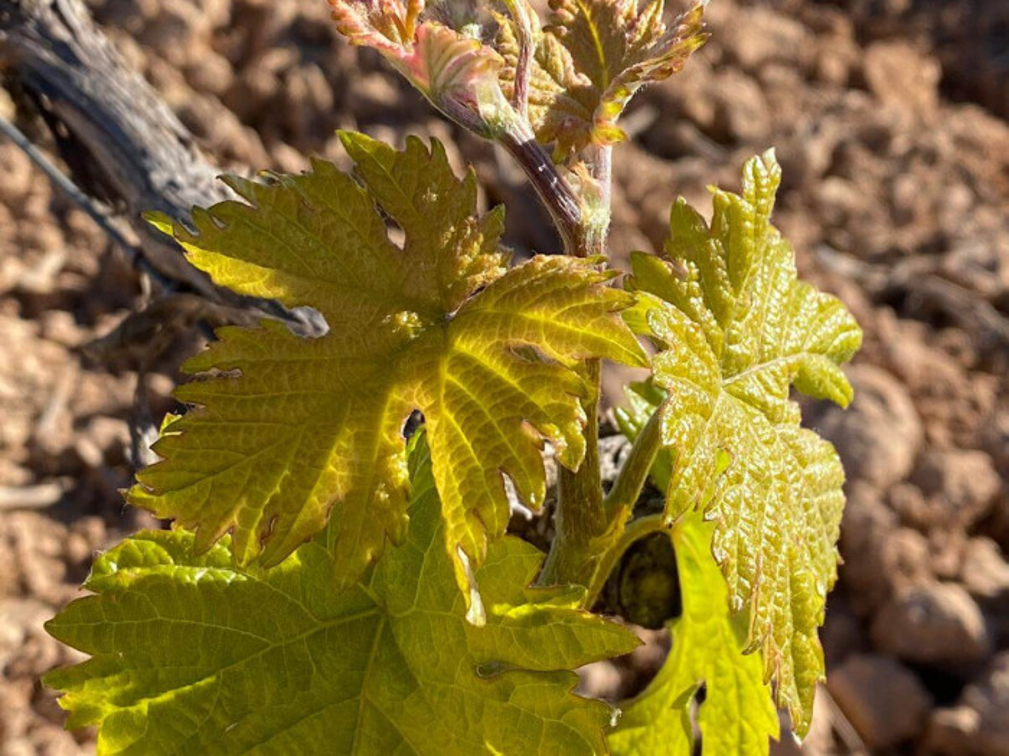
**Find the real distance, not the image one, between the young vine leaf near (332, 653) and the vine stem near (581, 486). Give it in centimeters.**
~3.9 cm

